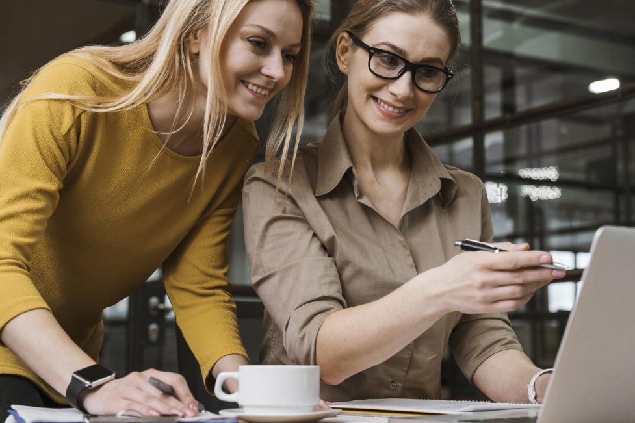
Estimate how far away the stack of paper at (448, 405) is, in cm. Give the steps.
Endpoints: (329, 405), (539, 405)
Actual span ≈ 28.4 cm
Apparent span = 539 - 329 = 210 px
Focal length ≈ 840 px
Depth = focal length · actual span / apparent span = 840 · 28.4 / 210 = 113.6 cm
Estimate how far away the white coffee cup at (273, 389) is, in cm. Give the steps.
Endpoints: (214, 389), (319, 389)
Actual span ≈ 12.0 cm
Apparent span = 319 - 214 = 105 px
Depth = focal length · actual span / apparent span = 840 · 12.0 / 105 = 96.0 cm
